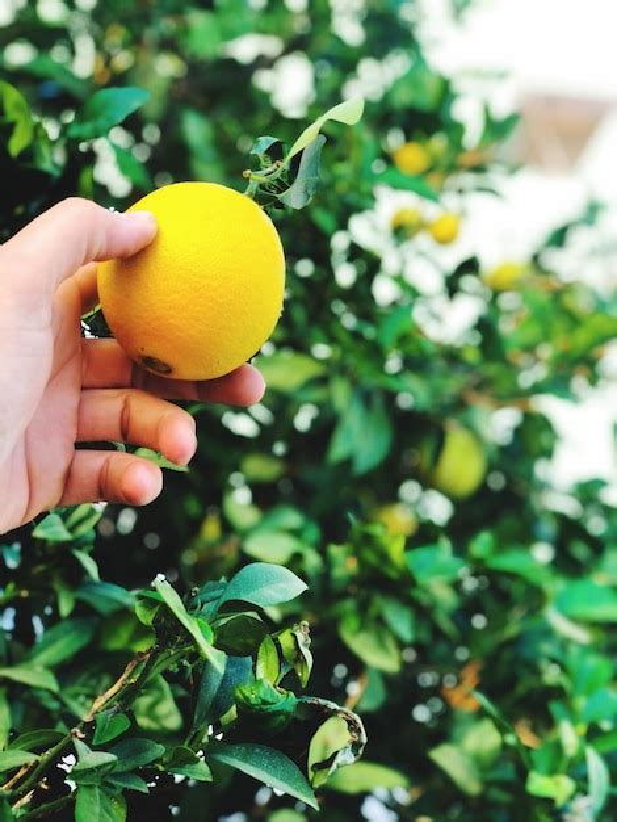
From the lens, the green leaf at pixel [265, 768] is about 59.2 centimetres away.
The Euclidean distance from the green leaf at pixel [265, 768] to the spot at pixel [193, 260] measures 22.6 centimetres.
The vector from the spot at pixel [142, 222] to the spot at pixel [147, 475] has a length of 12.6 centimetres.
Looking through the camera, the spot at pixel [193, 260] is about 63.2 centimetres away.
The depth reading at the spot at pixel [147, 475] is 67.7 centimetres.
